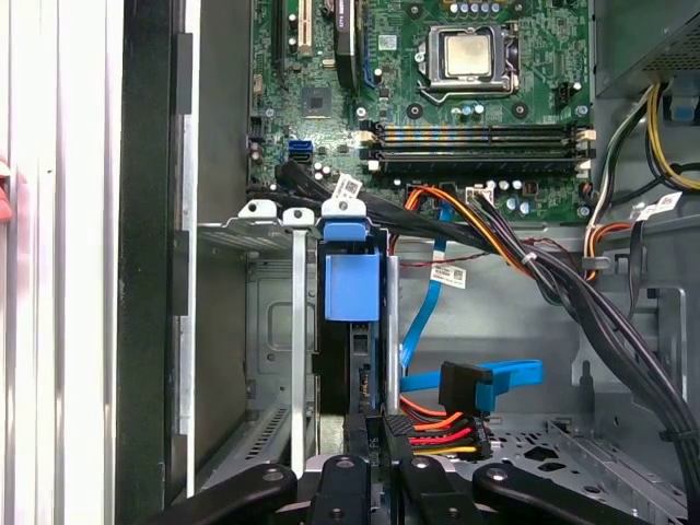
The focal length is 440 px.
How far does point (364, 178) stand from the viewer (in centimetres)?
31.3

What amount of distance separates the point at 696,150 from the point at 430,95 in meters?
0.20

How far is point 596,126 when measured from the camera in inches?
12.48

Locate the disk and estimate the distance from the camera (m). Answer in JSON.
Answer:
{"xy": [352, 287], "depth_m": 0.171}

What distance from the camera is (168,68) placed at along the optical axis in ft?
0.52

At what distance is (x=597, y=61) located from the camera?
317 mm

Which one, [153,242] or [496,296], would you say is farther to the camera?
[496,296]

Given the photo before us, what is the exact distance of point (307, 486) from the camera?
0.349ft

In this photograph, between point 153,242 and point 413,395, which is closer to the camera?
point 153,242

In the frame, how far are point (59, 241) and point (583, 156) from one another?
0.40 meters

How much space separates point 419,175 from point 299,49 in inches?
4.95

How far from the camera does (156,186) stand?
158 millimetres

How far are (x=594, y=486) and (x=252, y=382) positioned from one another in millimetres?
225

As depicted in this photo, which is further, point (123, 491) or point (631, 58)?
point (631, 58)

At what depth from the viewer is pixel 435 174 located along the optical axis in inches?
12.08

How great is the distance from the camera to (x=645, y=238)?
0.807 ft

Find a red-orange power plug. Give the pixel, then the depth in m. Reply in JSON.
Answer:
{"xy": [438, 430], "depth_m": 0.174}

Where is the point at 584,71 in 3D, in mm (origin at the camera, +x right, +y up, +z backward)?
(171, 143, -310)

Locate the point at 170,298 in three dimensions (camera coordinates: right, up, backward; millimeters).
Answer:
(-66, -11, -160)
